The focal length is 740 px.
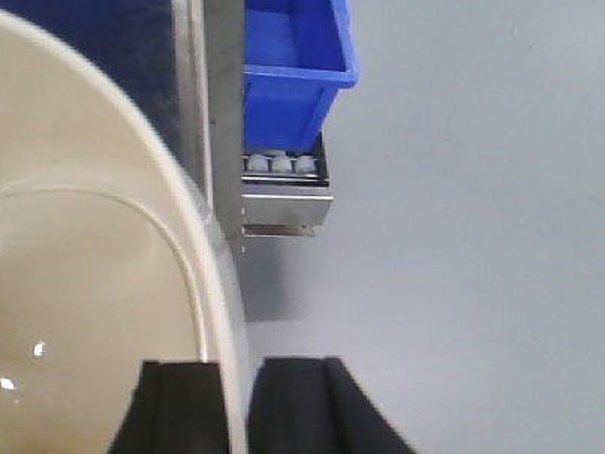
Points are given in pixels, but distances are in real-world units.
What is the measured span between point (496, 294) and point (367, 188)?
0.288 m

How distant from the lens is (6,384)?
191 millimetres

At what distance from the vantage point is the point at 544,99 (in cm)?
157.6

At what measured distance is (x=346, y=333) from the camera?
1.164m

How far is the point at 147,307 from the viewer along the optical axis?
0.187 meters

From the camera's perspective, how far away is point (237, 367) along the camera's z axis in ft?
0.351

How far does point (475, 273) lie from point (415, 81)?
482mm

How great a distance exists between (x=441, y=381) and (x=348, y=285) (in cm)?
20.6

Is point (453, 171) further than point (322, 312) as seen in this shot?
Yes

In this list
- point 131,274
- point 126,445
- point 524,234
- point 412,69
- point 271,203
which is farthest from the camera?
point 412,69

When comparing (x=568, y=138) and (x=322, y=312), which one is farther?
(x=568, y=138)

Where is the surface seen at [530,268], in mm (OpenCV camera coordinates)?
(380, 70, 1287)

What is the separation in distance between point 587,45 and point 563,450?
97.9 centimetres

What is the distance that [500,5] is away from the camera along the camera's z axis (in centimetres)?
177.1

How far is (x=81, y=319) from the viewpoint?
0.193 metres

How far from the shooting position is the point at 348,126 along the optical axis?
1449 millimetres

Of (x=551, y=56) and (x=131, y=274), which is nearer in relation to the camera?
(x=131, y=274)

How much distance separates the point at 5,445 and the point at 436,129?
1.354 metres

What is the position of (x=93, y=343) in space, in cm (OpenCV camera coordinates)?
(-5.5, 3.1, 19.2)

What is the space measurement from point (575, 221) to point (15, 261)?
4.270ft

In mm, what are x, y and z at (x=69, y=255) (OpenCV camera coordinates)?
(-61, 7, 190)

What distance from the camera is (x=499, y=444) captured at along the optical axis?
1.090 m

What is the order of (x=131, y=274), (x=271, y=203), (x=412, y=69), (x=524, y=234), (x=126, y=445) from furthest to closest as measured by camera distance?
(x=412, y=69)
(x=524, y=234)
(x=271, y=203)
(x=131, y=274)
(x=126, y=445)
